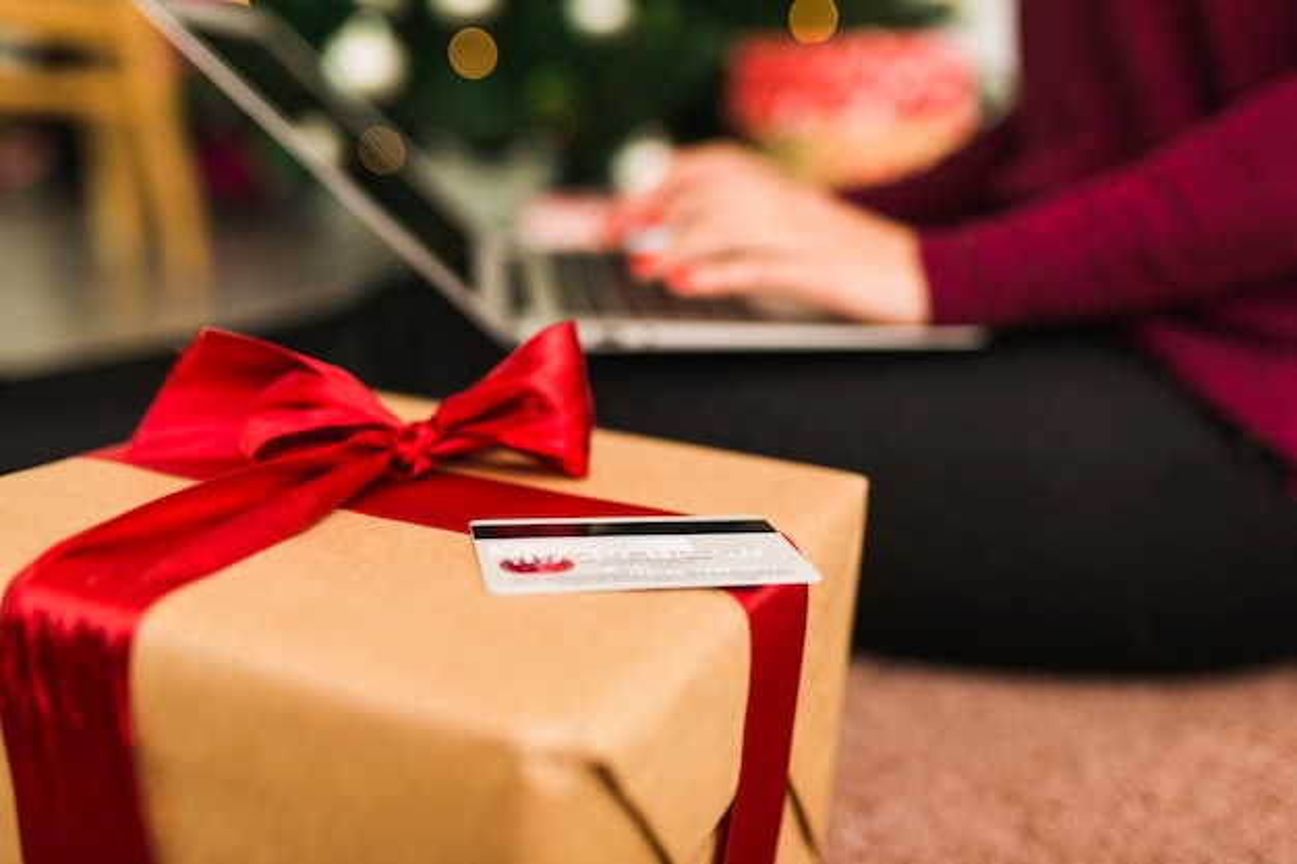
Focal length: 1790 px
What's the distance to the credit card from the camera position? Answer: 0.437 m
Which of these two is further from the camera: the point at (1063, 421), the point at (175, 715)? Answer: The point at (1063, 421)
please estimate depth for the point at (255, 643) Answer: 0.402 m
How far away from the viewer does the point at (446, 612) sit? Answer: 0.413 m
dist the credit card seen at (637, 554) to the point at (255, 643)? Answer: 0.094 m
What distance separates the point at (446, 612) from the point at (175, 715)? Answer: 0.066 m
